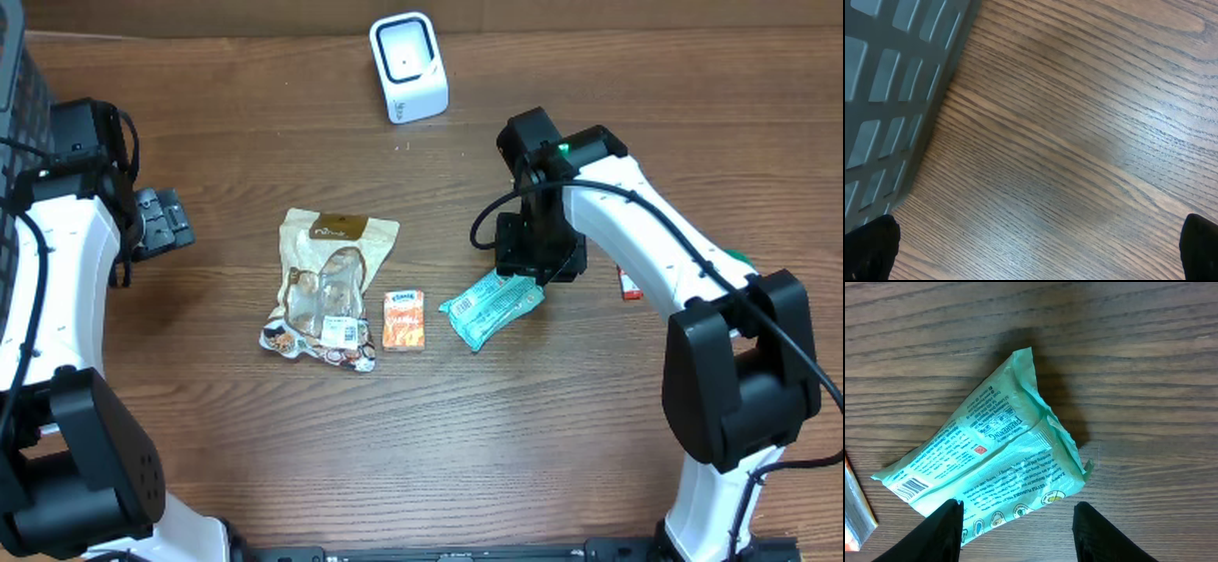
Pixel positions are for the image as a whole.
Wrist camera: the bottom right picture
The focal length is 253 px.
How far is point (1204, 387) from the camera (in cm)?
12.6
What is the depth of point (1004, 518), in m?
0.14
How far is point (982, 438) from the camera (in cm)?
12.2
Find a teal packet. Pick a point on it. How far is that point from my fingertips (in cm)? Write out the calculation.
Where the fingertips would meet: at (1019, 513), depth ≈ 9.5 cm
Teal packet: at (991, 457), depth ≈ 12.6 cm
Forward = object depth − fingertip depth = 12.6 − 9.5 = 3.1 cm
Right of the fingertips ≈ -1.4 cm
Down from the fingertips ≈ -1.7 cm
Straight-line distance = √(forward² + right² + down²) = √(3.1² + (-1.4)² + (-1.7)²) = 3.8 cm
